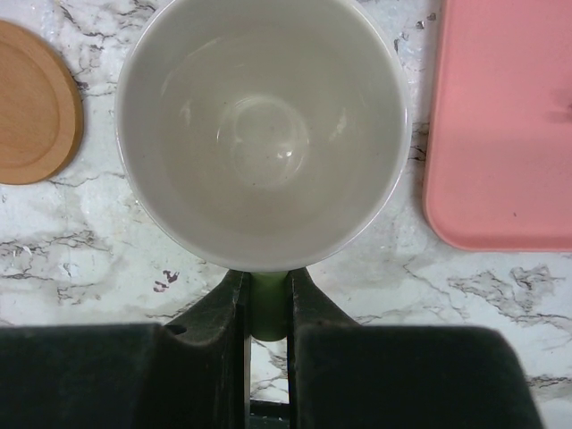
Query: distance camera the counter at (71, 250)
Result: Approximately 22.8cm.
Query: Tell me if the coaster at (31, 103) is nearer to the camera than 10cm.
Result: No.
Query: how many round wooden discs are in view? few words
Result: Just one
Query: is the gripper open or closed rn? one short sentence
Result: It's closed on a green handle.
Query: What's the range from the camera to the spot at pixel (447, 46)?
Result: Approximately 18.8cm.
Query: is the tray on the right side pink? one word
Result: Yes
